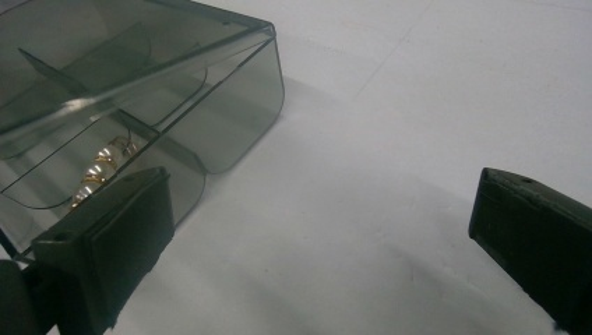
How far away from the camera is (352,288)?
0.11 m

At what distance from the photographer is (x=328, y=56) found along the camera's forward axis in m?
0.20

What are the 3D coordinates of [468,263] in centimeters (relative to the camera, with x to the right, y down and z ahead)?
(6.4, 3.5, 11.1)

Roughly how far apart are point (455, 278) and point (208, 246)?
0.10 m

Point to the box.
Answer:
[141,98]

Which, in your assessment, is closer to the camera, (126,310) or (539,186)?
(539,186)

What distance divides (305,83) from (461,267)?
125 mm

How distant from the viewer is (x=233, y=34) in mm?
150

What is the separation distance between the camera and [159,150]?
0.11 m

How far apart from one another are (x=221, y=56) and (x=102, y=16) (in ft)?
0.42

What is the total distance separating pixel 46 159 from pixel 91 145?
25 mm

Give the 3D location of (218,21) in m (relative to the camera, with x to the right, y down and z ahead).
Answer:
(-0.038, -0.073, 0.151)

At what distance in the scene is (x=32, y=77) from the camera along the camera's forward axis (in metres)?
0.21

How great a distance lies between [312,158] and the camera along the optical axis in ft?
0.49

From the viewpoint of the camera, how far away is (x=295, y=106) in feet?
0.56

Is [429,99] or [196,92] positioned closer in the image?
[429,99]

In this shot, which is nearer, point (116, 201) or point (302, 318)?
point (116, 201)

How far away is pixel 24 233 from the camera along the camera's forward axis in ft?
0.46
